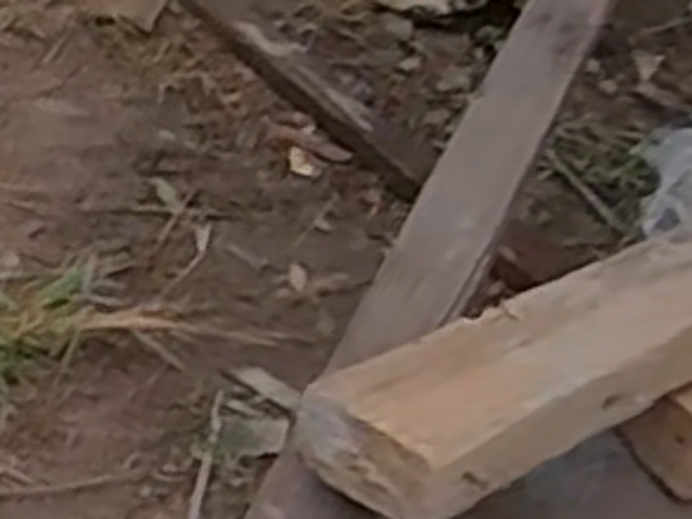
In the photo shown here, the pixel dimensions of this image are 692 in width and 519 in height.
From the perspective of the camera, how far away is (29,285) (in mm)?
877

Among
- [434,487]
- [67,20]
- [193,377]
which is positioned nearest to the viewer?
[434,487]

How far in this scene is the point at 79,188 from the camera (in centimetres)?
94.9

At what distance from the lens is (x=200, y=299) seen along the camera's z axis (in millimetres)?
904

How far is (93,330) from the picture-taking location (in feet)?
2.792

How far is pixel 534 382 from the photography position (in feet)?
1.644

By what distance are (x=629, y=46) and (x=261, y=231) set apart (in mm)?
333

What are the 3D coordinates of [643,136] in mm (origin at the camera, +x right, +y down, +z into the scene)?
(207, -86, 1025)

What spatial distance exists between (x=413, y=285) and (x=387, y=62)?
51.2cm

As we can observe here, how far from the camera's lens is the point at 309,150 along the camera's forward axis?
39.06 inches

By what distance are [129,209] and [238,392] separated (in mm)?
162

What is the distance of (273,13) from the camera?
1096 mm

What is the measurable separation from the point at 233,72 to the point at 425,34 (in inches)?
6.22

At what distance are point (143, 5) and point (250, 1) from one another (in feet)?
0.266

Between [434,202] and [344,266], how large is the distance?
1.029 ft

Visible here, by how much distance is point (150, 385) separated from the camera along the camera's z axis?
84.5 cm

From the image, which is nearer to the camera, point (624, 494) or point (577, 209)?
point (624, 494)

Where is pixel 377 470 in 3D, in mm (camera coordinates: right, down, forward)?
(10, 67, 467)

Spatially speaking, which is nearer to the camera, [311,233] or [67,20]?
[311,233]

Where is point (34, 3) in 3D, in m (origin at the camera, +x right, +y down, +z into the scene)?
(-0.225, -0.185, 1.055)

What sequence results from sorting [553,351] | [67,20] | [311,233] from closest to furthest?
[553,351] → [311,233] → [67,20]

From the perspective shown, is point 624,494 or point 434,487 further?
point 624,494

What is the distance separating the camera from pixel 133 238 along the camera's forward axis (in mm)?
925
